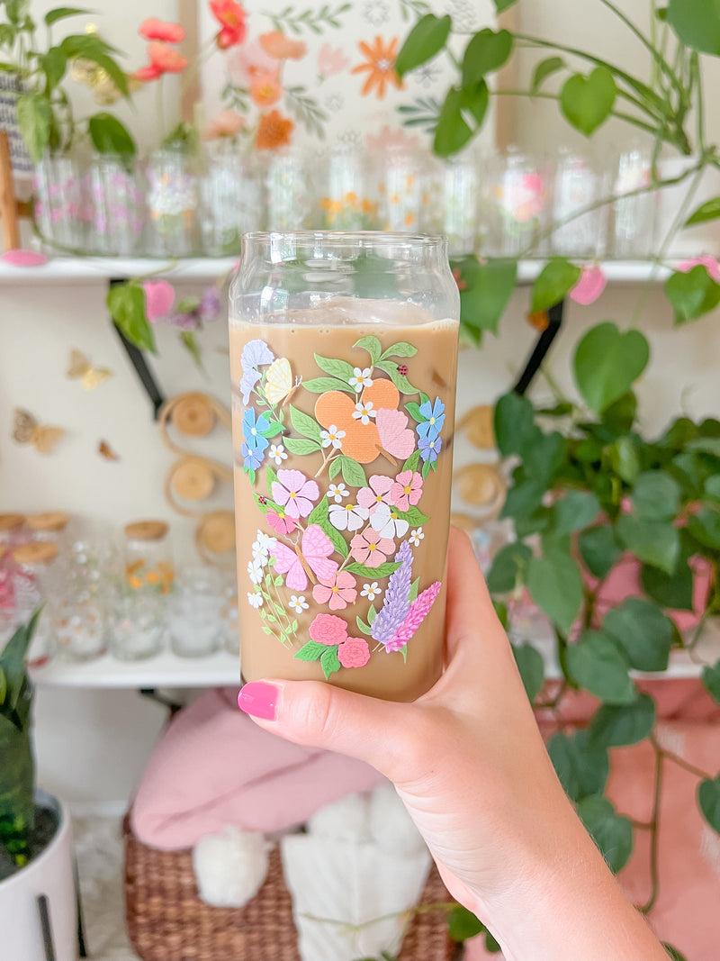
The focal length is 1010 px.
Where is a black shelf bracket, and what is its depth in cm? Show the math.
Location: (140, 364)
Edges: (109, 282), (157, 419)
Size in pixels = √((157 - 109)² + (419 - 282)²) = 145 px
Actual size ≈ 14.2 cm
Depth = focal length · actual size / size in pixels = 1010 · 14.2 / 145 = 98.9 cm
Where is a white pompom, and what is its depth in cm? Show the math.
Location: (230, 866)
Edges: (209, 903), (249, 834)
Size in pixels = √((249 - 209)² + (903 - 834)²) = 80 px
Actual size ≈ 7.4 cm
Depth = focal length · actual size / size in pixels = 1010 · 7.4 / 80 = 93.4 cm
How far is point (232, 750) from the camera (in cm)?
96.7
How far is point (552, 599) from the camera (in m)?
0.753
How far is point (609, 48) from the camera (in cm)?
94.8
